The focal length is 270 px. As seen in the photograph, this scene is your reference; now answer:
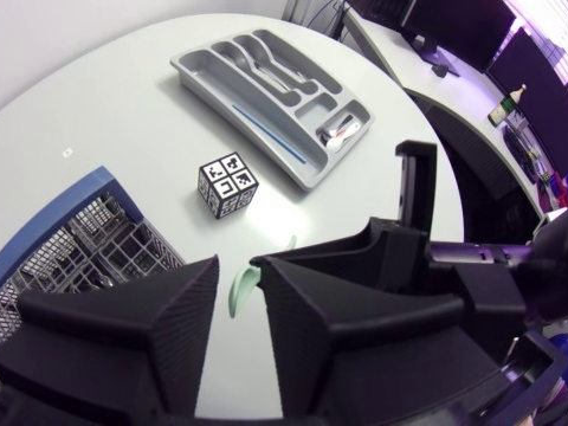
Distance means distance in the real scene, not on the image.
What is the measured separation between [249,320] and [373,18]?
1276mm

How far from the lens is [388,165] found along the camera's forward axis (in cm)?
54.9

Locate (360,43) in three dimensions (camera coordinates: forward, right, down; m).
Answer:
(0.960, 0.360, -0.713)

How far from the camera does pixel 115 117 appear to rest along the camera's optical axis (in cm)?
39.1

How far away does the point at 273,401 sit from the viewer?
0.305 meters

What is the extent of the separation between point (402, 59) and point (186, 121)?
89.7 cm

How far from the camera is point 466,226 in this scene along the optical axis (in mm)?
1664

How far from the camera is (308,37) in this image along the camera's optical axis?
692 mm

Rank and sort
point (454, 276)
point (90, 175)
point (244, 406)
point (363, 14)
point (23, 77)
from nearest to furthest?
point (454, 276) → point (90, 175) → point (244, 406) → point (23, 77) → point (363, 14)

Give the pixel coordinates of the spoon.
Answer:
(241, 290)

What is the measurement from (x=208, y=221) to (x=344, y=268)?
282 millimetres

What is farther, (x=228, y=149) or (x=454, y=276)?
(x=228, y=149)

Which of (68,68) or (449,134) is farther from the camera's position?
(449,134)

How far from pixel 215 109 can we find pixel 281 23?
19.15 inches

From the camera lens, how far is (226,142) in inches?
17.36

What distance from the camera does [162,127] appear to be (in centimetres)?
41.4

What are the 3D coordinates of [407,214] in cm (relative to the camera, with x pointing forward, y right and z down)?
(13.5, 6.8, 0.2)

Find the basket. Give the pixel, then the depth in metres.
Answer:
(66,256), 0.191 metres

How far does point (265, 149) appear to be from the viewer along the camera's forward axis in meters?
0.438

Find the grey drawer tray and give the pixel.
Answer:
[226, 96]
